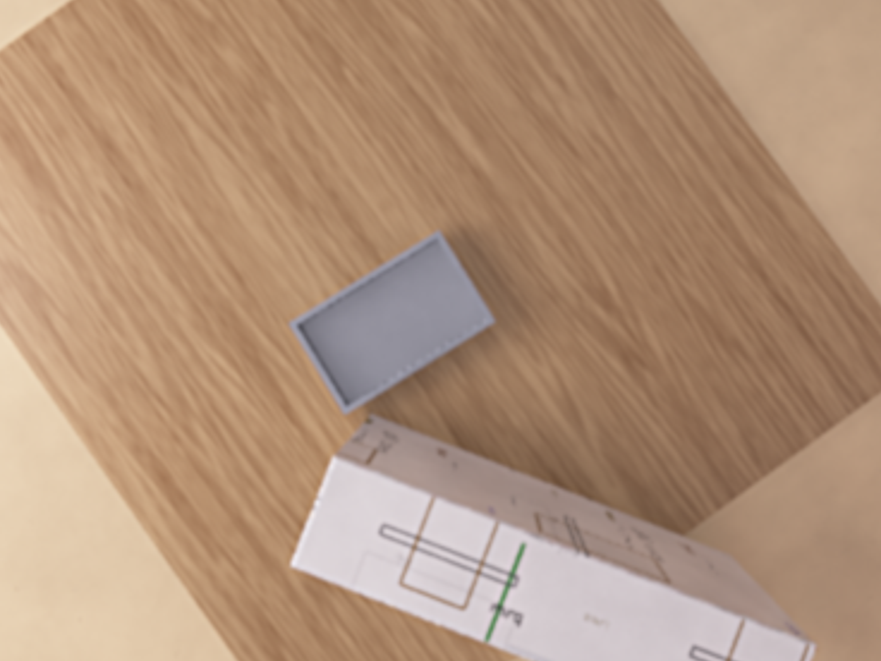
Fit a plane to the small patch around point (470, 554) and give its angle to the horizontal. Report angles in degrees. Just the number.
0
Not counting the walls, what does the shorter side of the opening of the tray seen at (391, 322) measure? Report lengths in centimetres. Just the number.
5
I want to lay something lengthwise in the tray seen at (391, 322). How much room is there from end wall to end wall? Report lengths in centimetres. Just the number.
8
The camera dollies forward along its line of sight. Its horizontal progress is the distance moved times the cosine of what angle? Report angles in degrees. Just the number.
86
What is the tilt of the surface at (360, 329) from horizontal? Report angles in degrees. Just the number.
0
